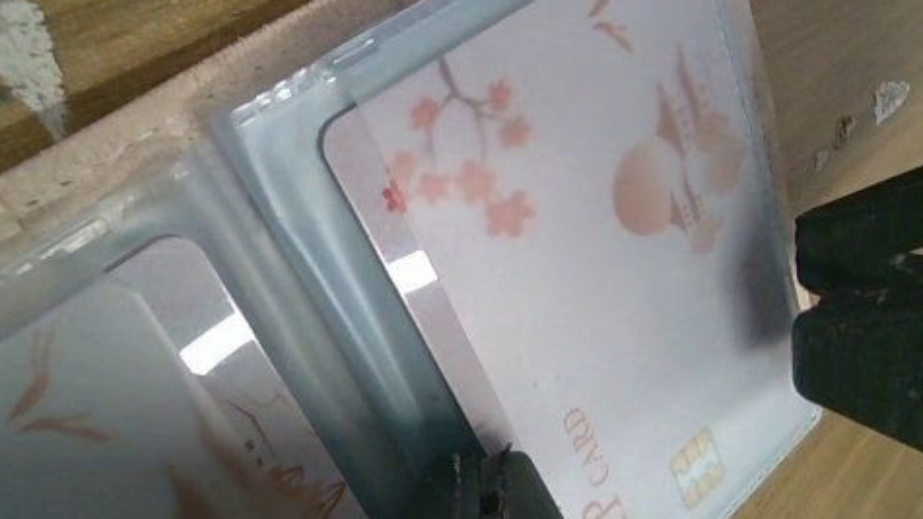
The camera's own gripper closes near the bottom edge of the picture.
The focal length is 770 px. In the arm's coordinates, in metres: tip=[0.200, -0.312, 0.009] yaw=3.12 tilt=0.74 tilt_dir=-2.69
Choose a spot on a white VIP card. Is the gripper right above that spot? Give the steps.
White VIP card: at (597, 259)
Going straight down, the gripper lands at: (451, 484)
Gap right in the image ~ 0.015 m
Gap up in the image ~ 0.029 m
Image right, in the arm's axes = (cos(yaw), sin(yaw)) = (cos(3.12), sin(3.12)) = (-1.000, 0.022)
Image up, in the arm's axes = (-sin(yaw), cos(yaw)) = (-0.022, -1.000)
Move = gap right * image right + gap up * image up = 0.015 * (-1.000, 0.022) + 0.029 * (-0.022, -1.000) = (-0.016, -0.029) m
Target = tip + move = (0.200, -0.312) + (-0.016, -0.029) = (0.184, -0.341) m
Length of the move = sqrt((-0.016)**2 + (-0.029)**2) = 0.033 m
Lined up (within 0.02 m)? 0.033 >= 0.02, so no
